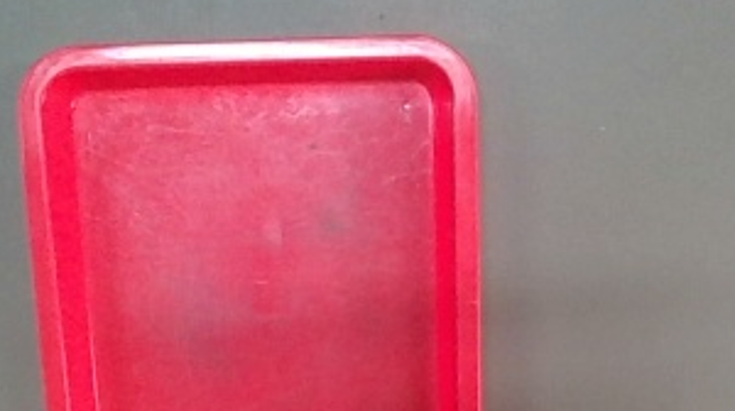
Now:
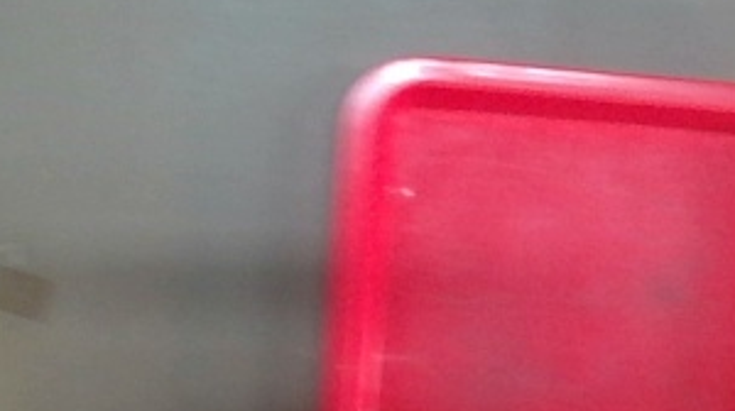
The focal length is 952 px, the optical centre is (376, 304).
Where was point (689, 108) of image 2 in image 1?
[311, 63]
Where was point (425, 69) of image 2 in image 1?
[87, 56]
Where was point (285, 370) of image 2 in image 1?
[18, 326]
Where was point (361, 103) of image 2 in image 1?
[37, 92]
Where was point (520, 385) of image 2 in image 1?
[219, 318]
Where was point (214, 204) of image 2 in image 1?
out of view
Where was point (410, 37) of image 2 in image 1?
[74, 27]
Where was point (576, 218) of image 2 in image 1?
[242, 169]
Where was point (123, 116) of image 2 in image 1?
out of view
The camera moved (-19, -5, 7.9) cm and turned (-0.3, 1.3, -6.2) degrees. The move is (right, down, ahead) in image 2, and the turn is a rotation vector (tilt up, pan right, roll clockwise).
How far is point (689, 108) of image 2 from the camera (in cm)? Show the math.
Same point in image 1: (311, 63)
Lens distortion: small
Corrected for the turn = (311, 63) rotated by (0.3, -1.3, 6.2) degrees = (316, 51)
Disparity in x = 316 − 689 = -373 px
Pixels from centre = 316 − 376 = -60 px
Depth = (focal length × move right − pixels from centre × move ahead) / disparity = (952 × (-19) − (-60) × 7.9) / (-373) = (-18088 − (-474)) / (-373) = -17614 / (-373) = 47.2 cm
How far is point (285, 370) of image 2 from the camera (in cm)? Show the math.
Same point in image 1: (18, 326)
Lens distortion: small
Corrected for the turn = (18, 326) rotated by (0.3, -1.3, 6.2) degrees = (-7, 281)
Disparity in x = -7 − 285 = -292 px
Pixels from centre = -7 − 376 = -383 px
Depth = (focal length × move right − pixels from centre × move ahead) / disparity = (952 × (-19) − (-383) × 7.9) / (-292) = (-18088 − (-3025.7)) / (-292) = -15062.3 / (-292) = 51.6 cm
